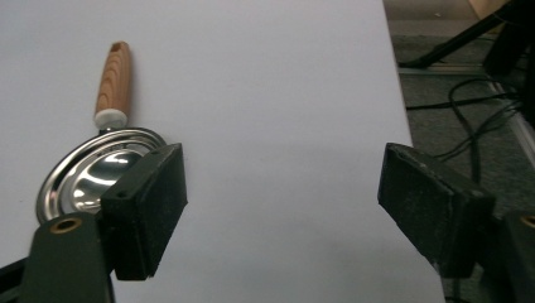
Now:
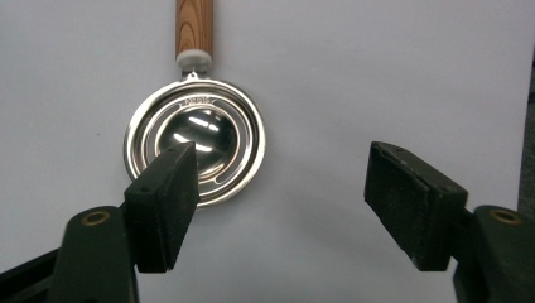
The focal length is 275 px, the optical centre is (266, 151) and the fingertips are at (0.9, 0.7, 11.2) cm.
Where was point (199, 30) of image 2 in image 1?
[113, 96]
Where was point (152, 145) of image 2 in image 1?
[68, 192]
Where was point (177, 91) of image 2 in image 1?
[94, 145]
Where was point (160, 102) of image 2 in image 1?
[78, 157]
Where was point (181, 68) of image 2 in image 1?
[98, 128]
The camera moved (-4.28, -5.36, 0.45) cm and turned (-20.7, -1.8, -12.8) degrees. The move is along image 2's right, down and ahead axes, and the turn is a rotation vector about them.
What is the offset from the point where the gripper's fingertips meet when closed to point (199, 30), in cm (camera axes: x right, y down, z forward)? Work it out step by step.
Match in image 1: (113, 96)
Lens distortion: small
Corrected for the turn = (113, 96) rotated by (20.7, 1.8, 12.8) degrees = (128, -58)
Disparity in y = -58 − 30 = -88 px
Pixels from centre = -58 − 151 = -209 px
Depth = (focal length × move down − pixels from centre × move ahead) / disparity = (275 × (-5.36) − (-209) × 0.45) / (-88) = (-1474 − (-94.05)) / (-88) = -1379.95 / (-88) = 15.7 cm
Right of the camera = (x − centre x) × depth / focal length = (199 − 266) × 15.7 / 275 = -3.8 cm
Down from the camera = (y − centre y) × depth / focal length = (30 − 151) × 15.7 / 275 = -6.9 cm
From the fingertips = (right, down, depth) − fingertips = (-3.8, -6.9, 15.7) − (0.9, 0.7, 11.2) = (-4.7, -7.6, 4.5) cm
Between the fingers? no
